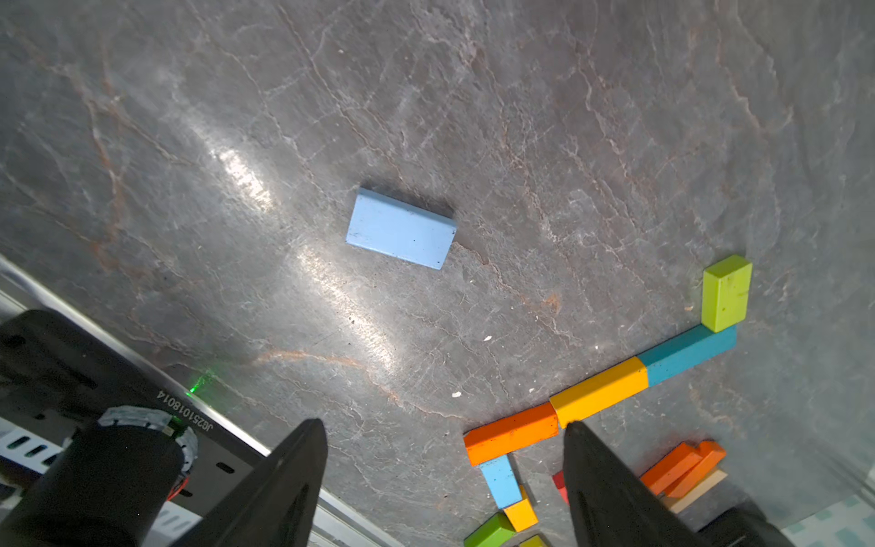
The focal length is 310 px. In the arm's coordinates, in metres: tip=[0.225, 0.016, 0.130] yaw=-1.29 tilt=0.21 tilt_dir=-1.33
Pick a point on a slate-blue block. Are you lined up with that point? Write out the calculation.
Slate-blue block: at (393, 229)
Where the gripper would land: (402, 260)
Error right in the picture ≈ -0.005 m
Error up in the picture ≈ 0.026 m
Picture right, in the arm's axes = (cos(yaw), sin(yaw)) = (cos(-1.29), sin(-1.29)) = (0.277, -0.961)
Picture up, in the arm's axes = (-sin(yaw), cos(yaw)) = (0.961, 0.277)
Move = error right × picture right + error up × picture up = -0.005 × (0.277, -0.961) + 0.026 × (0.961, 0.277) = (0.024, 0.012) m
Goal = tip + move = (0.225, 0.016) + (0.024, 0.012) = (0.249, 0.028) m
Length of the move = √(0.024² + 0.012²) = 0.027 m
Lined up (within 0.02 m)? 0.027 ≥ 0.02, so no
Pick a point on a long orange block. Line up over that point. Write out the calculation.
Long orange block: at (521, 430)
Where the gripper would land: (402, 260)
Error right in the picture ≈ 0.097 m
Error up in the picture ≈ -0.165 m
Picture right, in the arm's axes = (cos(yaw), sin(yaw)) = (cos(-1.29), sin(-1.29)) = (0.277, -0.961)
Picture up, in the arm's axes = (-sin(yaw), cos(yaw)) = (0.961, 0.277)
Move = error right × picture right + error up × picture up = 0.097 × (0.277, -0.961) + (-0.165) × (0.961, 0.277) = (-0.132, -0.139) m
Goal = tip + move = (0.225, 0.016) + (-0.132, -0.139) = (0.093, -0.123) m
Length of the move = √((-0.132)² + (-0.139)²) = 0.192 m
Lined up before the move (within 0.02 m)? 0.192 ≥ 0.02, so no
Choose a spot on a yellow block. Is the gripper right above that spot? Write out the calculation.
Yellow block: at (615, 384)
Where the gripper would land: (402, 260)
Error right in the picture ≈ 0.183 m
Error up in the picture ≈ -0.129 m
Picture right, in the arm's axes = (cos(yaw), sin(yaw)) = (cos(-1.29), sin(-1.29)) = (0.277, -0.961)
Picture up, in the arm's axes = (-sin(yaw), cos(yaw)) = (0.961, 0.277)
Move = error right × picture right + error up × picture up = 0.183 × (0.277, -0.961) + (-0.129) × (0.961, 0.277) = (-0.073, -0.212) m
Goal = tip + move = (0.225, 0.016) + (-0.073, -0.212) = (0.152, -0.196) m
Length of the move = √((-0.073)² + (-0.212)²) = 0.224 m
Lined up (within 0.02 m)? 0.224 ≥ 0.02, so no
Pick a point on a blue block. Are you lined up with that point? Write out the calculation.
Blue block: at (496, 470)
Where the gripper would land: (402, 260)
Error right in the picture ≈ 0.078 m
Error up in the picture ≈ -0.216 m
Picture right, in the arm's axes = (cos(yaw), sin(yaw)) = (cos(-1.29), sin(-1.29)) = (0.277, -0.961)
Picture up, in the arm's axes = (-sin(yaw), cos(yaw)) = (0.961, 0.277)
Move = error right × picture right + error up × picture up = 0.078 × (0.277, -0.961) + (-0.216) × (0.961, 0.277) = (-0.186, -0.135) m
Goal = tip + move = (0.225, 0.016) + (-0.186, -0.135) = (0.039, -0.119) m
Length of the move = √((-0.186)² + (-0.135)²) = 0.230 m
Lined up (within 0.02 m)? 0.230 ≥ 0.02, so no
